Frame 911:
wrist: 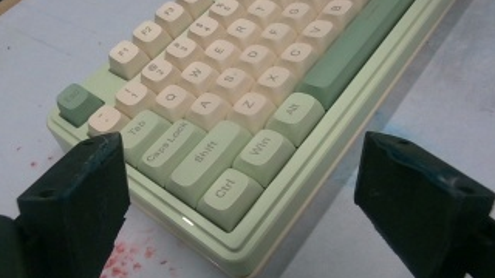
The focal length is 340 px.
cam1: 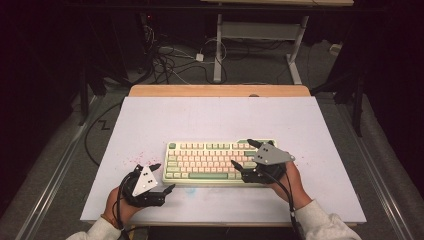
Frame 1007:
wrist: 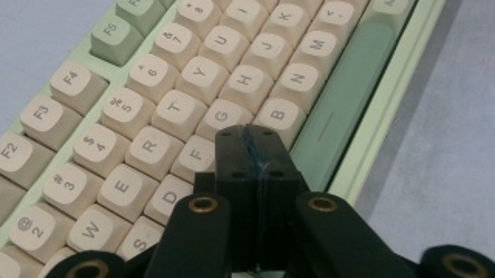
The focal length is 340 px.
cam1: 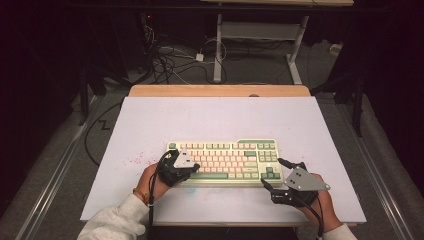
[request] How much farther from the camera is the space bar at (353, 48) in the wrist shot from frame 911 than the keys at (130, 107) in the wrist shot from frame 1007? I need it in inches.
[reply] 0.9 in
